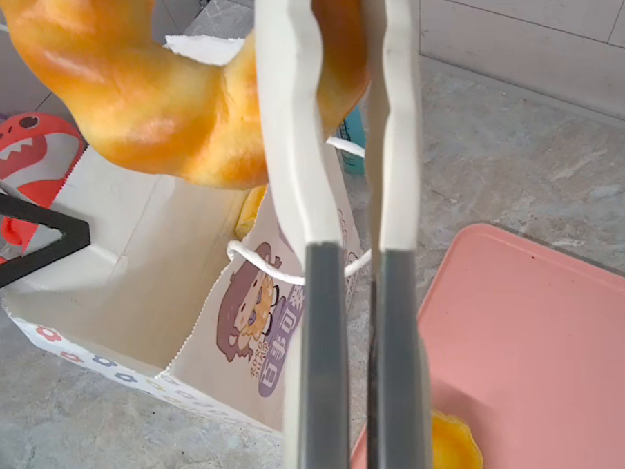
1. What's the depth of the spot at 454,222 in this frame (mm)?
535 mm.
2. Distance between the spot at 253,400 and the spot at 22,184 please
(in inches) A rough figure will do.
17 in.
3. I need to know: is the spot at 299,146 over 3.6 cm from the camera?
Yes.
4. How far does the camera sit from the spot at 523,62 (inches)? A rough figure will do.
24 in.
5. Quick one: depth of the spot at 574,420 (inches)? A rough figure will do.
16 in.
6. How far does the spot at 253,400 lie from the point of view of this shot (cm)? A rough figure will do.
33 cm.
